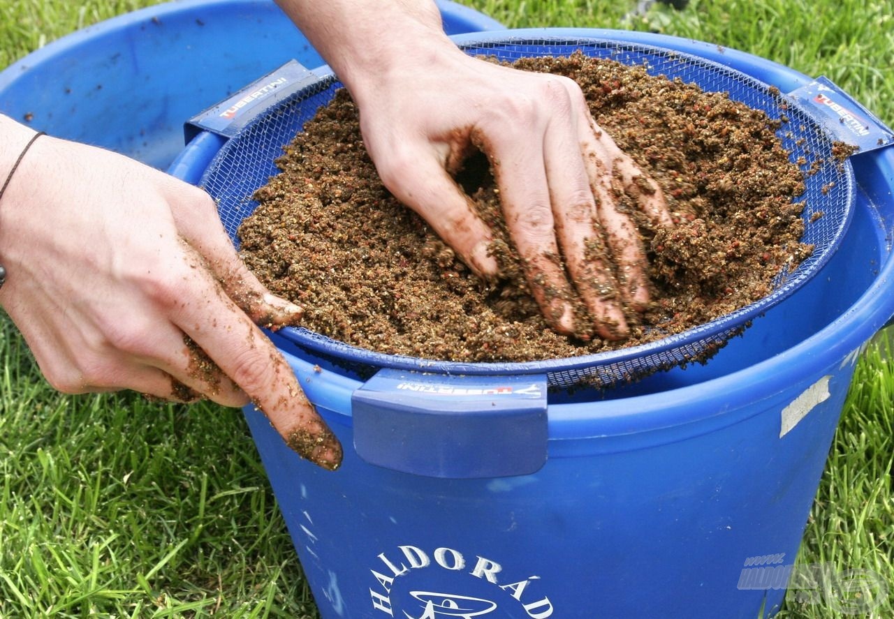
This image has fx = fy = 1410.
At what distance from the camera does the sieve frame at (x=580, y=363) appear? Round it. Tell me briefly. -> Maybe 75 cm.
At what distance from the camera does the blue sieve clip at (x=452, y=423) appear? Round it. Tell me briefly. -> Maybe 72 cm.
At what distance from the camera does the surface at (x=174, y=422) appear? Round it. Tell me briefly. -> Maybe 112 cm.
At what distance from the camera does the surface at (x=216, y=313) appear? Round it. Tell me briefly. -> Maybe 74 cm.
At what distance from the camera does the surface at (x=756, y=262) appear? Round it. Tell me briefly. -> Maybe 86 cm.
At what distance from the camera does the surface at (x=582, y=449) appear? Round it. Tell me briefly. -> Maybe 74 cm.
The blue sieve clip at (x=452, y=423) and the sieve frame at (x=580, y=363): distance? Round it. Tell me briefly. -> I get 8 cm.
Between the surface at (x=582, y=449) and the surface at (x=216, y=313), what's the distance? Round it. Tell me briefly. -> I'd say 21 cm.
